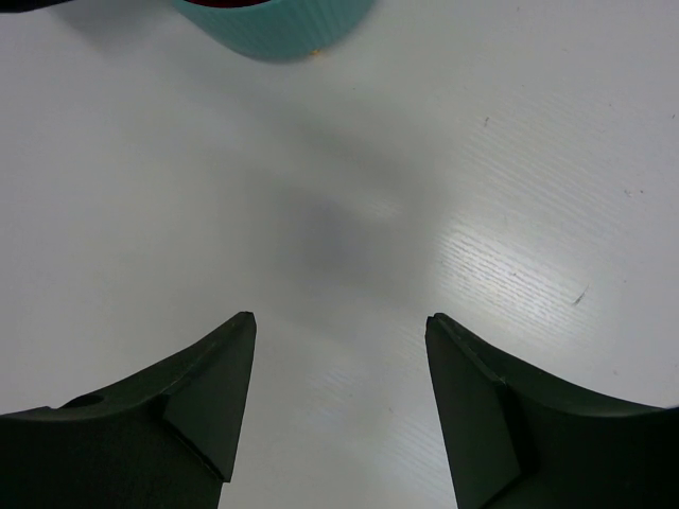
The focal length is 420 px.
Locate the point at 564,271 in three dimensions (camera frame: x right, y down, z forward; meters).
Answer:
(0.145, 0.008, 0.276)

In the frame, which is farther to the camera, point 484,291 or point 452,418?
point 484,291

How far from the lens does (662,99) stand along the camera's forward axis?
0.26 metres

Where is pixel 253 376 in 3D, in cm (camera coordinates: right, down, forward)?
(-7.1, 8.9, 31.6)

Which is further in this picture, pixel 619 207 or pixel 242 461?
pixel 242 461

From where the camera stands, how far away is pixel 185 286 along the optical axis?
1.030 feet

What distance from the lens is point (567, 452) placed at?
2.26 inches

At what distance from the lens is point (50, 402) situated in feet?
1.13

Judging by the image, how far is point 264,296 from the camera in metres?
0.31

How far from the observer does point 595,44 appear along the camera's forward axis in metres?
0.26

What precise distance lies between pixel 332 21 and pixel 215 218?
0.15 m

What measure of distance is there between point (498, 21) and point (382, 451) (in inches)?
12.05

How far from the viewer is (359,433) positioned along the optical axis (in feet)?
1.02

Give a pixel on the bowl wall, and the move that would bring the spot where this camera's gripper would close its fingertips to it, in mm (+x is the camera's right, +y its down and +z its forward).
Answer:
(281,32), offset (-32, -143, 72)

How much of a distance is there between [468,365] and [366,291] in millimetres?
195

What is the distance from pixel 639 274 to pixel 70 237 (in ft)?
1.35

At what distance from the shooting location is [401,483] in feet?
1.02

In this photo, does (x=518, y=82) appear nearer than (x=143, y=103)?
Yes
